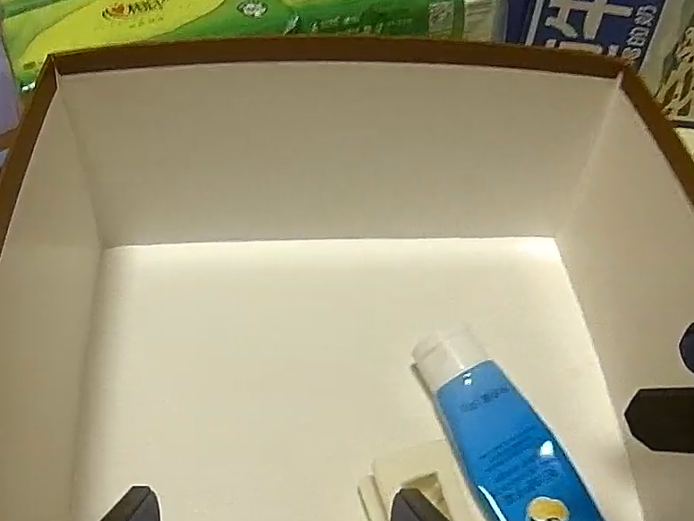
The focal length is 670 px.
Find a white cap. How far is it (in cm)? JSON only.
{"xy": [438, 357], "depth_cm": 26.9}
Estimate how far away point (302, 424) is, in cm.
27.9
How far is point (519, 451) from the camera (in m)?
0.251
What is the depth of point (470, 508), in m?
0.254
